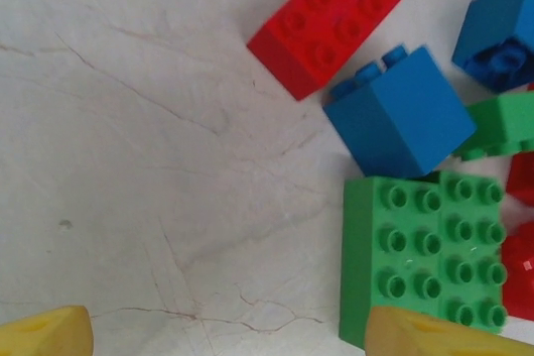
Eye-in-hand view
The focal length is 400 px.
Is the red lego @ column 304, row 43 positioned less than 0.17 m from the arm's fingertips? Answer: Yes.
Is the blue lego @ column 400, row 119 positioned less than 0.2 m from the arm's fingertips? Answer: Yes.
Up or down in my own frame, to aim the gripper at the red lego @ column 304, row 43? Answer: Up.
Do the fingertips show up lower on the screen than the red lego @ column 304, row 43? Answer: Yes.
